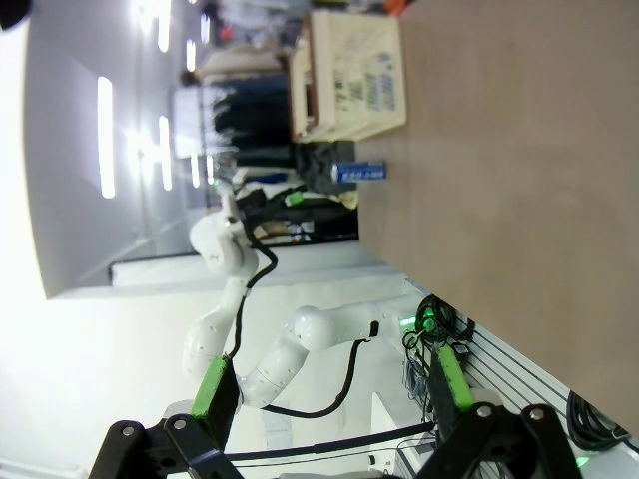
Is the basket @ (x=349, y=75) set back farther from the camera than the blue can @ (x=359, y=173)?
No
please estimate depth for the spot at pixel (x=270, y=168)
(in millimeters) Number only.
1612
Of the spot at pixel (x=418, y=464) and the spot at pixel (x=625, y=148), which lies nearer to the camera?
spot at pixel (x=625, y=148)
Which is at less depth: the spot at pixel (x=294, y=452) or the spot at pixel (x=588, y=65)?
spot at pixel (x=588, y=65)
Judge whether the spot at pixel (x=271, y=92) lies more than 3000 millimetres away from the camera.
No
Where along the depth axis is the spot at pixel (x=137, y=174), counting from the camera, in millimeters? Number only.
2470
If I drew a straight line from the blue can @ (x=359, y=173) to the spot at pixel (x=137, y=174), how long would it be, in millimeters? Number only.
2227
